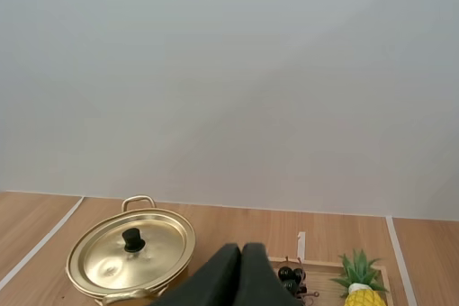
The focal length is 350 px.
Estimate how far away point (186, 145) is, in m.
0.631
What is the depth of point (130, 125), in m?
0.621
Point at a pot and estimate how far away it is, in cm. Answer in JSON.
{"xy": [134, 255], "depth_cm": 47.5}
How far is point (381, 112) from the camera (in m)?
0.565
